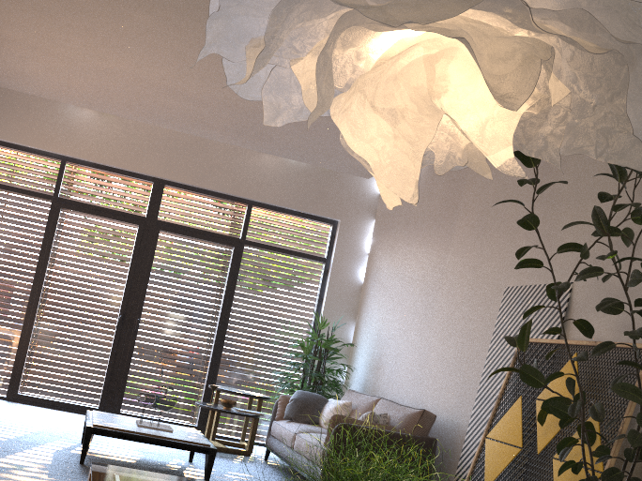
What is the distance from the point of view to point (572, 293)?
5.88 m

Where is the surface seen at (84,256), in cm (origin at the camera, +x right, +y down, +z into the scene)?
(-279, 19, 968)

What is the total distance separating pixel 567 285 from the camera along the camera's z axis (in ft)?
15.1

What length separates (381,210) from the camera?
10365 millimetres

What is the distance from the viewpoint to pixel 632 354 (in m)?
4.99

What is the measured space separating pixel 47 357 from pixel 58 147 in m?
2.45

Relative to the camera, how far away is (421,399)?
789 cm

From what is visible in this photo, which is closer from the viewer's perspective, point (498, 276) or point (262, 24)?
point (262, 24)

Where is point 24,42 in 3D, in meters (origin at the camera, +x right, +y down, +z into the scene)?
(-2.68, -1.79, 7.41)

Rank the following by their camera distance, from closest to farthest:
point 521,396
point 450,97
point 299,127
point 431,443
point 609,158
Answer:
point 450,97 → point 609,158 → point 521,396 → point 431,443 → point 299,127

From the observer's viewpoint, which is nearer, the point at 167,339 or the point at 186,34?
the point at 186,34

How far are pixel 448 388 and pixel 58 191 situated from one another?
5102 millimetres

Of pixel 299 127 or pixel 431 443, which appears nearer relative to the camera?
pixel 431 443

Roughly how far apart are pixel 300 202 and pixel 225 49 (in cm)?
839

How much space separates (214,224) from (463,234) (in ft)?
11.4

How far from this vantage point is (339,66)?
182 centimetres

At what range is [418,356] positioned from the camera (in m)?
8.22

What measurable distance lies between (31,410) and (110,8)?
186 inches

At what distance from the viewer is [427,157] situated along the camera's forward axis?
201 cm

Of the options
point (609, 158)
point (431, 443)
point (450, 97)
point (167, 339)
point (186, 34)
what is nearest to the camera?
point (450, 97)

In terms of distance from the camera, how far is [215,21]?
1.74 m

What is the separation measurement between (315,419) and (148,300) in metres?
2.72

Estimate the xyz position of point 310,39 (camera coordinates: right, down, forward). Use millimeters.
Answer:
(-24, -435, 1814)
